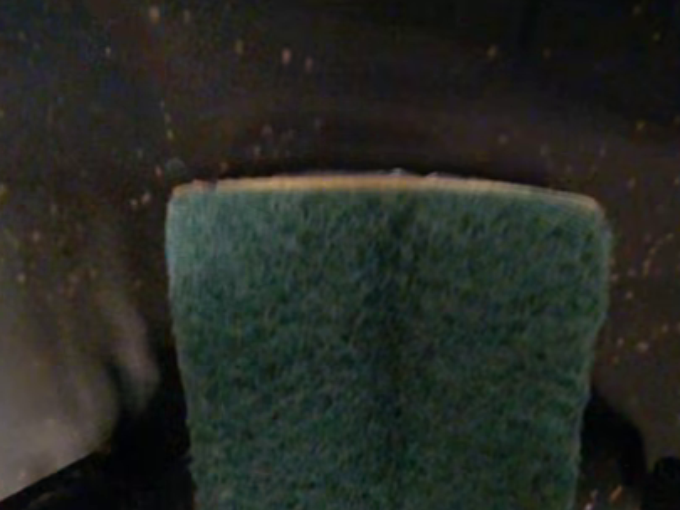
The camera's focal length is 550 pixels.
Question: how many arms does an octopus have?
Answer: eight arms

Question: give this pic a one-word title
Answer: Scrubber

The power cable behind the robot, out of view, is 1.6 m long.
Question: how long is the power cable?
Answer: 1.6 m

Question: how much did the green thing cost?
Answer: can't tell from the photo

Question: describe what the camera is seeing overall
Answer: A green, rough-textured pad that looks like a scouring sponge fills the lower middle of the view, with a thin yellowish edge along its top. Behind it is a dark surface dotted with small light specks. The image is dim and a bit blurry.

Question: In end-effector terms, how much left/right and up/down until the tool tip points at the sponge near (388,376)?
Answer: right 0.1 in and up 1.0 in

